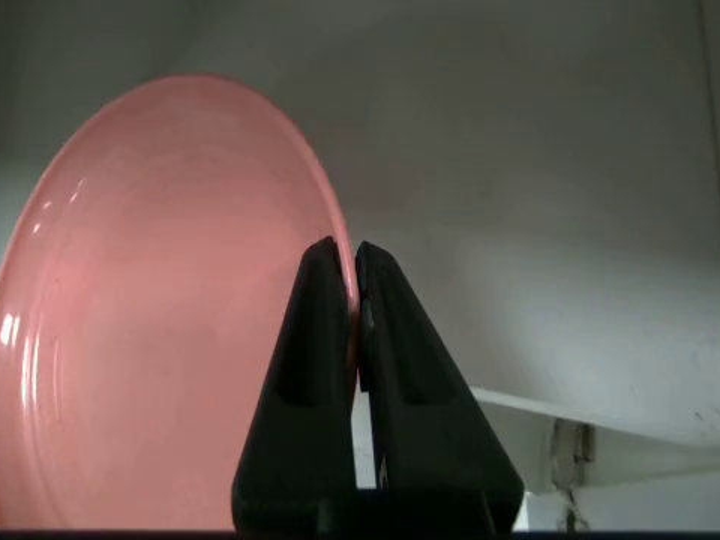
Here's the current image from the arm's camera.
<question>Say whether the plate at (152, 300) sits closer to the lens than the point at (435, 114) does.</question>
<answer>Yes.</answer>
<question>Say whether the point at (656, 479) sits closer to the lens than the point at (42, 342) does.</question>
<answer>No.</answer>
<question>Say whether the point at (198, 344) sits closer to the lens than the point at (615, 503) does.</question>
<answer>Yes.</answer>
